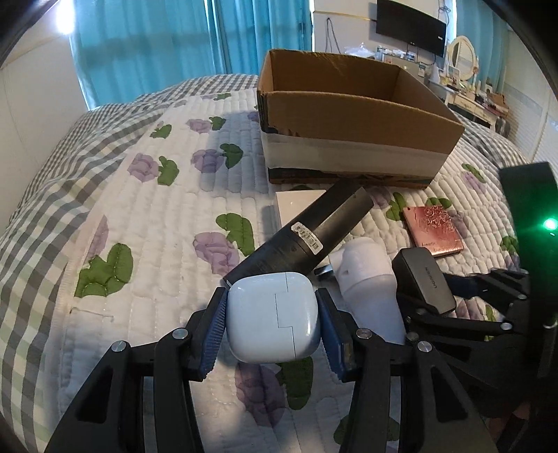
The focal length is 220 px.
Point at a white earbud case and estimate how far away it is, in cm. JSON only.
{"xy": [274, 315], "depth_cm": 9.6}
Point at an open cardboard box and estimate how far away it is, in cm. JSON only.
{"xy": [352, 115], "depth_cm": 14.1}
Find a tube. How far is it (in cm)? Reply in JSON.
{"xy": [307, 233], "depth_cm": 15.7}
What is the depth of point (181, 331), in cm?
7.4
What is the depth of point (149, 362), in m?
0.061
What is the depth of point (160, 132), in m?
0.225
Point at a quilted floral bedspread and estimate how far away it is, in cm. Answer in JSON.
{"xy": [146, 216], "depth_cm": 14.0}
